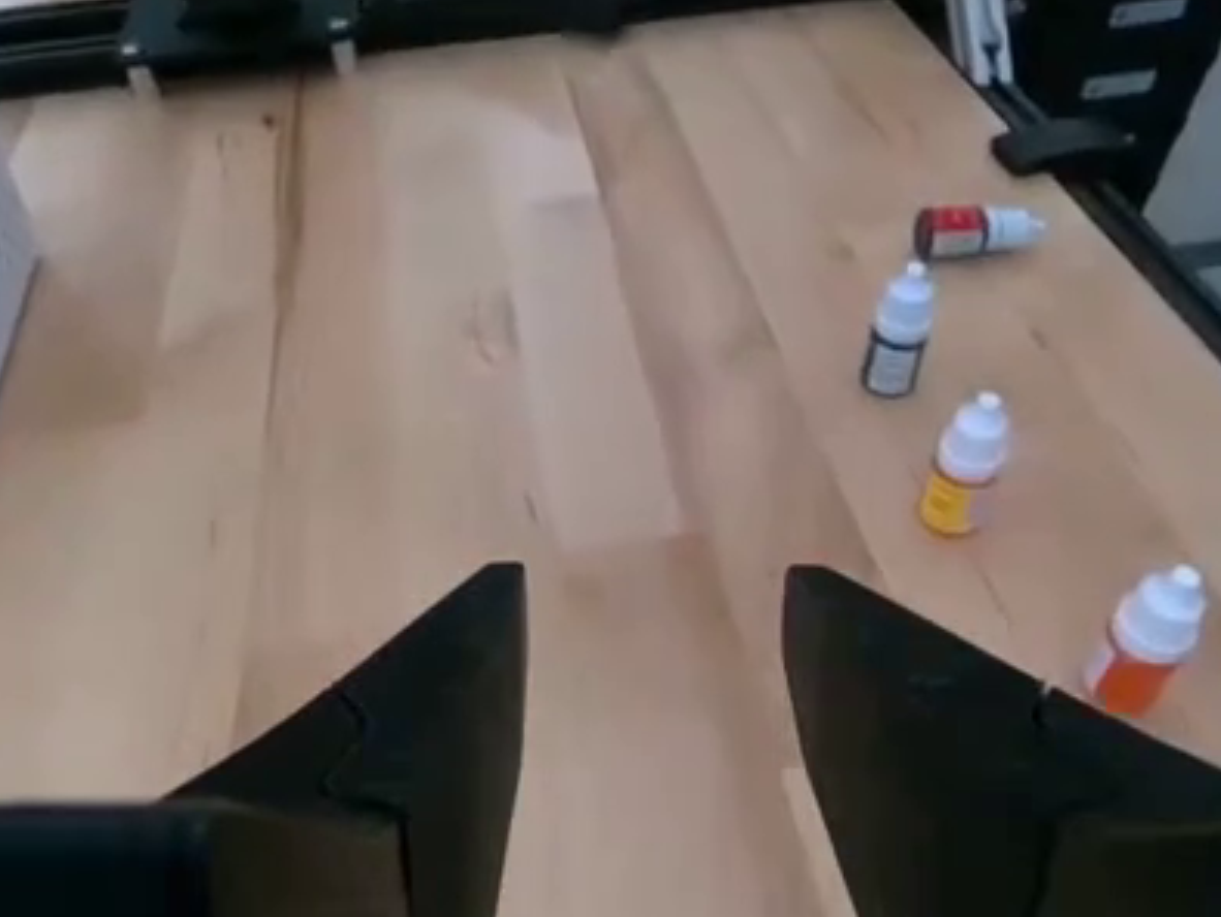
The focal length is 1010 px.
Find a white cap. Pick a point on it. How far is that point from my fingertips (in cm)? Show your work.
Where the fingertips would meet: pixel (662, 618), depth ≈ 11.0 cm
White cap: pixel (977, 435), depth ≈ 28.2 cm
Forward = object depth − fingertip depth = 28.2 − 11.0 = 17.2 cm
Right of the fingertips ≈ 10.5 cm
Down from the fingertips ≈ -2.1 cm
Total distance = √(forward² + right² + down²) = √(17.2² + 10.5² + (-2.1)²) = 20.3 cm
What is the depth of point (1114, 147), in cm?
43.6
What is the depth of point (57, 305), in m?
0.41
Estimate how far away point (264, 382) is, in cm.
36.7
